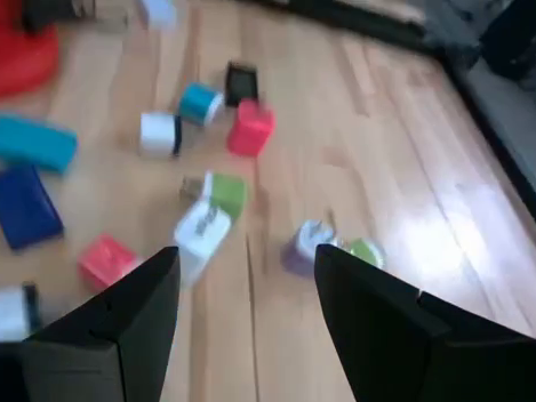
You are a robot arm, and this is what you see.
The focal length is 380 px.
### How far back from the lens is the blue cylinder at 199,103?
0.343 m

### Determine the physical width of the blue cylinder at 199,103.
0.035 m

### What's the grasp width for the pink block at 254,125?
0.033 m

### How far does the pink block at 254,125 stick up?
0.040 m

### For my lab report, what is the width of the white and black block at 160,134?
0.034 m

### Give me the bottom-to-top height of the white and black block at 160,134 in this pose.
0.030 m

